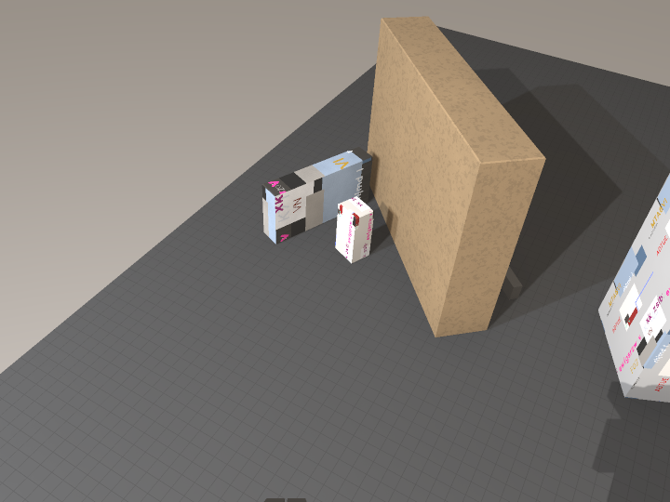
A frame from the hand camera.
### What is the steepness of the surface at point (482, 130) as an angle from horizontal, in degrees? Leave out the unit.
0

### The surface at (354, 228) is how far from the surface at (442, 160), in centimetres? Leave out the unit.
11.0

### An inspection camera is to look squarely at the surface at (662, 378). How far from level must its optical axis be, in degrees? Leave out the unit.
0

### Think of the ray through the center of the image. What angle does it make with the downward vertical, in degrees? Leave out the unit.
47

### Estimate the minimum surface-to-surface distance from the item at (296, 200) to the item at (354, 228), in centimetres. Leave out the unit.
3.3

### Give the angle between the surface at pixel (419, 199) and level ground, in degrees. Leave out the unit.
90

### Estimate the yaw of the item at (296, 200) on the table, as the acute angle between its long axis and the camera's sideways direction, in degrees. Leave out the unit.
38

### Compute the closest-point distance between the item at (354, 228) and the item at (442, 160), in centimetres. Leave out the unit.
2.7

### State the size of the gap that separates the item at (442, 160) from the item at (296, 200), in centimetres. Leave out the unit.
0.9

